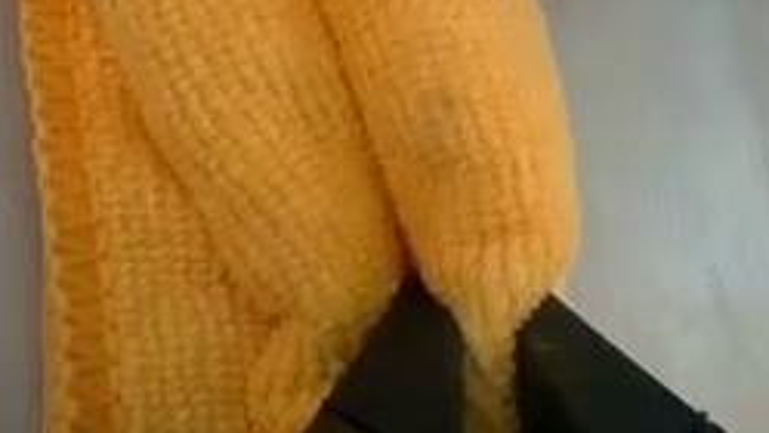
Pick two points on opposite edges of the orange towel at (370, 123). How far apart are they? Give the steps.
Real size: about 5.3 cm
Edges: (38, 171), (561, 96)
Apparent size = sqrt((561 - 38)^2 + (171 - 96)^2) = 528 px
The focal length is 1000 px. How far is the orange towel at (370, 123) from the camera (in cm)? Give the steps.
Depth = focal length * real size / apparent size = 1000 * 5.3 / 528 = 10.0 cm
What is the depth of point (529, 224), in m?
0.097
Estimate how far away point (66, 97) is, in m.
0.103
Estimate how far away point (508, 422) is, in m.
0.089
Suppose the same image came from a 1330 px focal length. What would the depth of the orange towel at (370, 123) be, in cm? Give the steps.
Depth = focal length * real size / apparent size = 1330 * 5.3 / 528 = 13.4 cm
